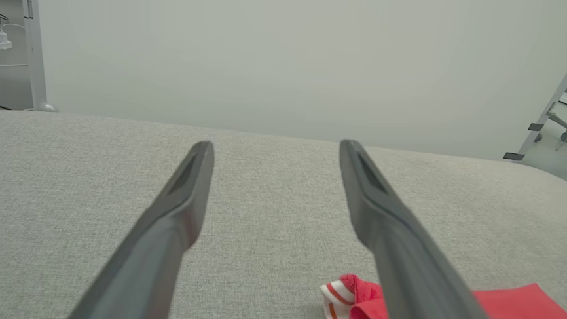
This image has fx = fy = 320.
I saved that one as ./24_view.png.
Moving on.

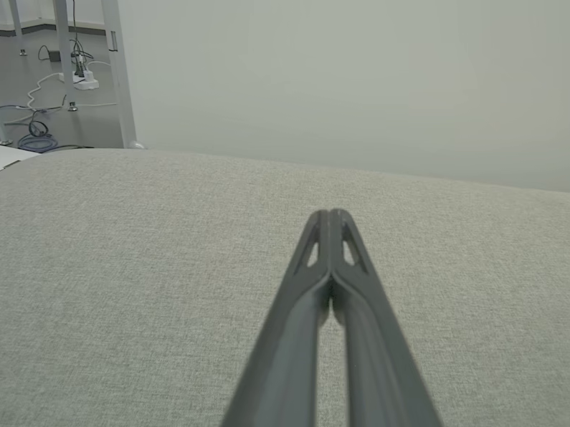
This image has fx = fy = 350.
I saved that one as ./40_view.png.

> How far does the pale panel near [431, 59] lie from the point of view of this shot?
Maybe 22.9 inches.
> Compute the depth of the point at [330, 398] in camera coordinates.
The depth is 8.3 inches.
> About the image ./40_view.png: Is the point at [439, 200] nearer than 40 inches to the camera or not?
yes
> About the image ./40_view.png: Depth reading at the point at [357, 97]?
Around 25.1 inches.
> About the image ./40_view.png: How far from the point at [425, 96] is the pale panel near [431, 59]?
They're about 2.6 inches apart.
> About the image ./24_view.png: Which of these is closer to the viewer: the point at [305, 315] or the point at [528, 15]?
It's the point at [305, 315].
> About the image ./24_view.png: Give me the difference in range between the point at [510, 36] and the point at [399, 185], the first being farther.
10.5 inches behind.
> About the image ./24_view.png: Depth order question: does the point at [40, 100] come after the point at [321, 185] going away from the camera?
yes
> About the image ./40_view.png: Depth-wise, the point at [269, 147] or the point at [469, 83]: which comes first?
The point at [469, 83] is nearer the lens.
